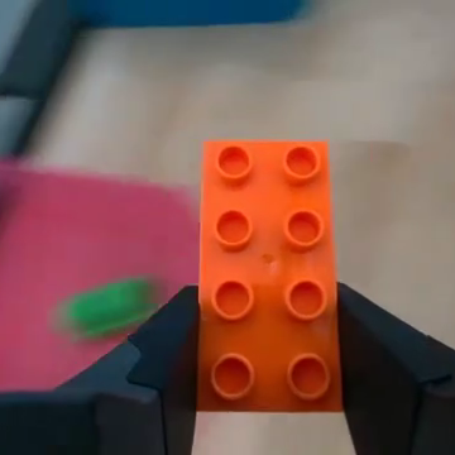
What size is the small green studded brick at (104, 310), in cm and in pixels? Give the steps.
Actual size ≈ 7.0 cm
Endpoints: (64, 324), (152, 294)
Size in the image = √((152 − 64)² + (324 − 294)²) = 93 px
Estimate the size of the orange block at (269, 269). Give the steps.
Actual size ≈ 6.2 cm
Endpoints: (269, 142), (269, 410)
Size in the image = 410 − 142 = 268 px
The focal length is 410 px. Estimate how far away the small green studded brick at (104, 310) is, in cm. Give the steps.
Distance = focal length × actual size / size in the image = 410 × 7.0 / 93 = 30.9 cm
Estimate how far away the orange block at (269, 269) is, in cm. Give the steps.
Distance = focal length × actual size / size in the image = 410 × 6.2 / 268 = 9.5 cm
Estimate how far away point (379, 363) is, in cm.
7.1
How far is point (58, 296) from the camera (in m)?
0.351
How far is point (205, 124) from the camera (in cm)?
35.4
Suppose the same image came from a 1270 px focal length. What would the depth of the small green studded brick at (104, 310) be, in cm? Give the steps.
Distance = focal length × actual size / size in the image = 1270 × 7.0 / 93 = 95.6 cm
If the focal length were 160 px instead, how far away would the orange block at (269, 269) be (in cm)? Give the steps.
Distance = focal length × actual size / size in the image = 160 × 6.2 / 268 = 3.7 cm
